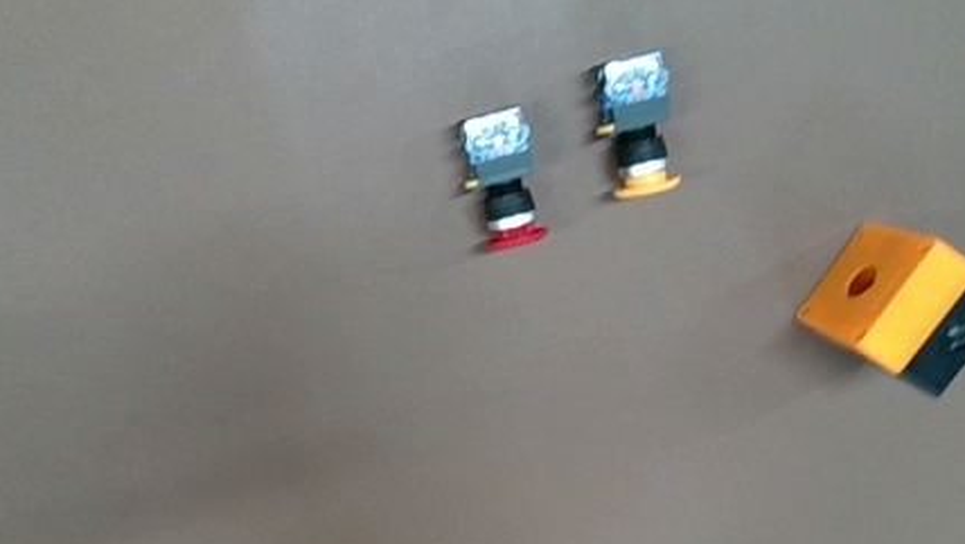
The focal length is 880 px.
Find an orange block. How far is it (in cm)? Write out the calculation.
Position in the image: (891, 287)
Edges: (848, 346), (930, 236)
Span in pixels = sqrt((930 - 848)**2 + (346 - 236)**2) = 137 px
True span ~ 7.5 cm
Distance = focal length * true span / span in pixels = 880 * 7.5 / 137 = 48.2 cm
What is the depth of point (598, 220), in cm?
53.4
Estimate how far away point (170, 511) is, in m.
0.571
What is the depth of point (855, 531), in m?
0.620
